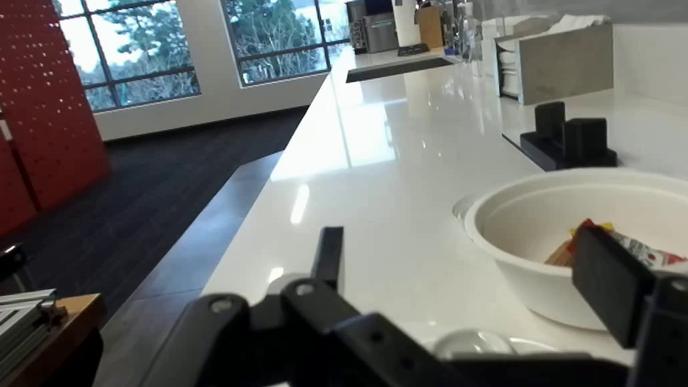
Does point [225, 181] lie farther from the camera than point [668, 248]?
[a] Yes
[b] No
[a]
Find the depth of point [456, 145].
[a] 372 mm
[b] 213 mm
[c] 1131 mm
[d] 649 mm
[d]
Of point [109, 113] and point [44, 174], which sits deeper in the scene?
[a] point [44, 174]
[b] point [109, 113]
[b]
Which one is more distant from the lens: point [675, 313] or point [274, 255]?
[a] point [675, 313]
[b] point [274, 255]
[b]
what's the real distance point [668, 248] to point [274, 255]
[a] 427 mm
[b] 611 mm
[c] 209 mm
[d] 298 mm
[d]
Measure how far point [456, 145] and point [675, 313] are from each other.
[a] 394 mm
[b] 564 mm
[b]
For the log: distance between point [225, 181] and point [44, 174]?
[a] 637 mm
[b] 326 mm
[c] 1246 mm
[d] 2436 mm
[c]
